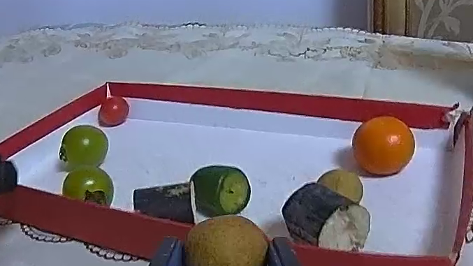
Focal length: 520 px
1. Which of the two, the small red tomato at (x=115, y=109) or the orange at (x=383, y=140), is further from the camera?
small red tomato
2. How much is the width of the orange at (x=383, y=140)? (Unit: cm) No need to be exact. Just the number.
4
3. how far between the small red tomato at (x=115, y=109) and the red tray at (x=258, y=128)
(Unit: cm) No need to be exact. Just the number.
13
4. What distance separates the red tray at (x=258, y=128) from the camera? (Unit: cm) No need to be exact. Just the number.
43
